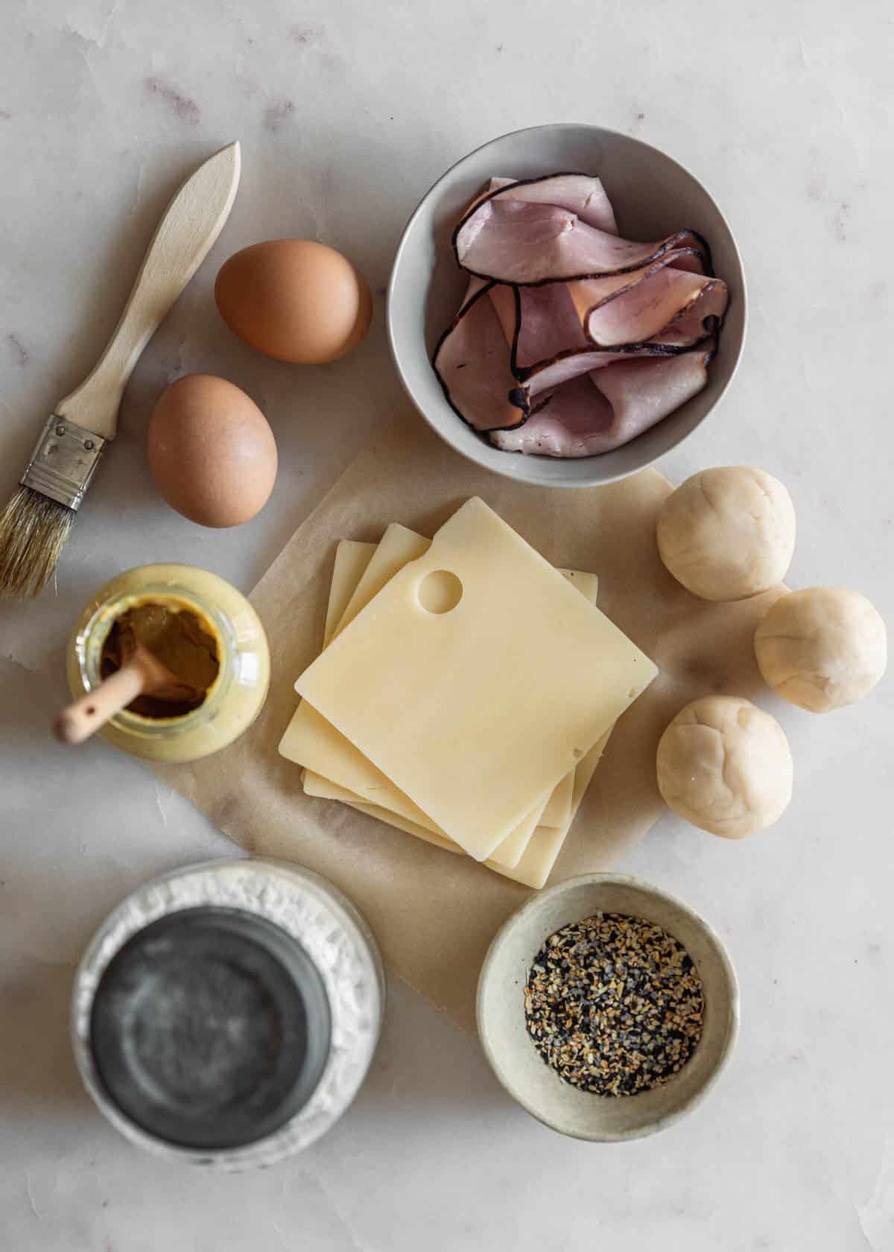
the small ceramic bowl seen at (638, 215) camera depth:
570mm.
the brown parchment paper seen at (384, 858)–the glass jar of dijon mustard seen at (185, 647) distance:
109mm.
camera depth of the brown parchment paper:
582mm.
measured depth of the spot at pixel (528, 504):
590mm.
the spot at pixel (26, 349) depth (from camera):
586mm.
